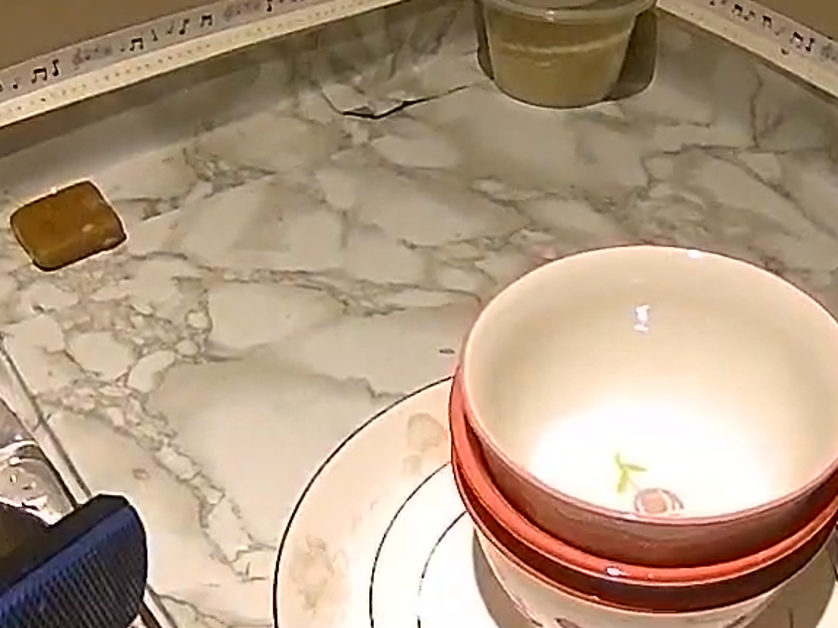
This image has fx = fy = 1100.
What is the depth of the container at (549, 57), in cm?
68.7
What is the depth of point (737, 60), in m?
0.65
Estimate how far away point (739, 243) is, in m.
0.57
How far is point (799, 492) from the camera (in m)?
0.27
